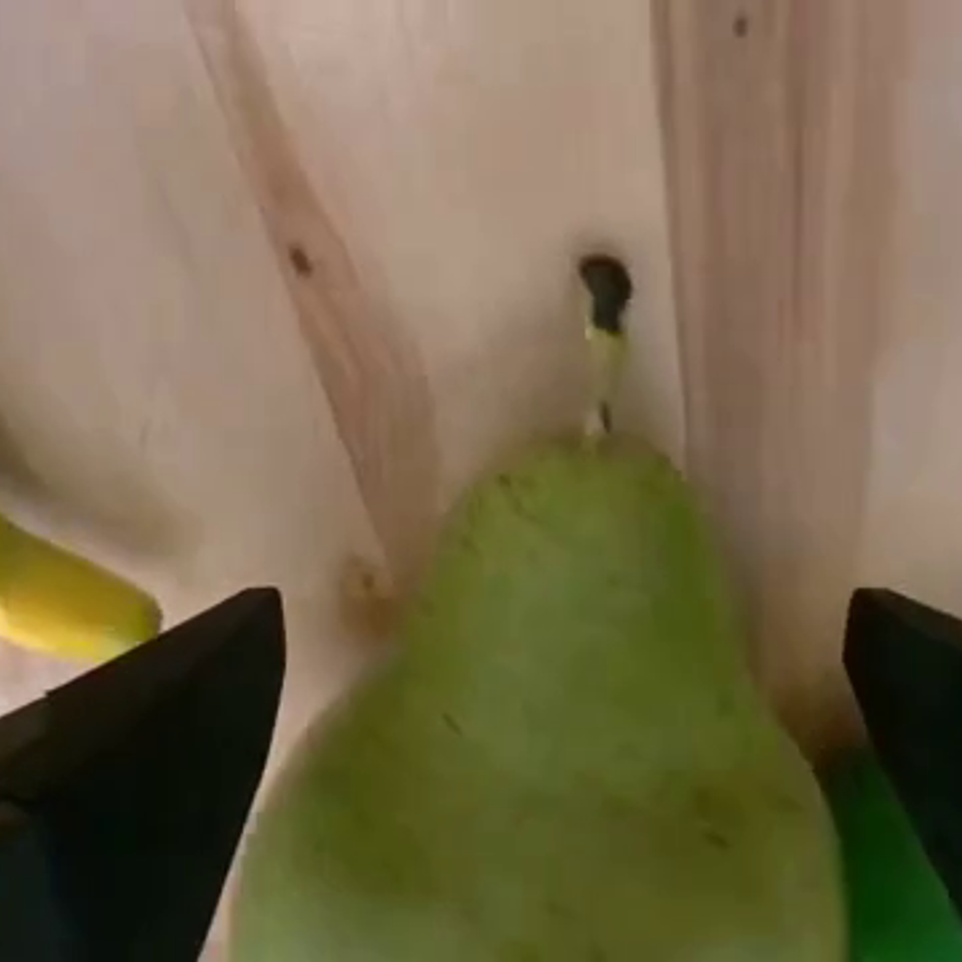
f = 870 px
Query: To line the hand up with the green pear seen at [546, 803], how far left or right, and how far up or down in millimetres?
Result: Move 4 millimeters left and 6 millimeters down to align with the green pear seen at [546, 803].
